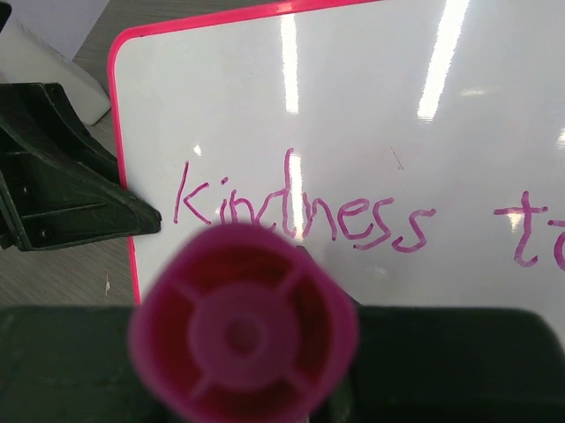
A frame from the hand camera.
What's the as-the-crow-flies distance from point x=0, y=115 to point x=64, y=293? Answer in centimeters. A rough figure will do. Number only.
28
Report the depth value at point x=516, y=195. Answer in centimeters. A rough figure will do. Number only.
13
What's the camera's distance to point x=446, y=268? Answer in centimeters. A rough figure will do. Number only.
15
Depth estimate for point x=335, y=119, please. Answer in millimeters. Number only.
159
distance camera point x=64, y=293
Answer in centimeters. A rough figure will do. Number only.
40
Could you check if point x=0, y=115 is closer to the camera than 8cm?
no
